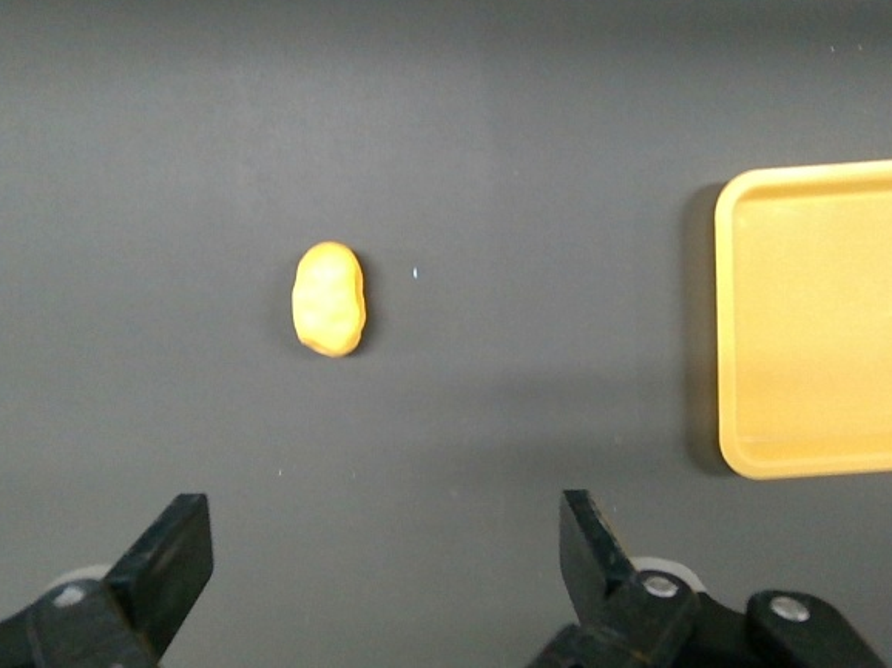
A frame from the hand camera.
Operator: What's the image-vertical offset of the lumpy yellow-orange potato near x=329, y=289 from the gripper's line in the wrist camera, in centimeters?
Robot: 4.6 centimetres up
Operator: is the lumpy yellow-orange potato near x=329, y=289 more right than the gripper fingers
Write 1 for yes and 0 for no.
Robot: 0
Operator: I'd like the distance from the camera to the lumpy yellow-orange potato near x=329, y=289. Give it in centimeters.
Robot: 48.2 centimetres
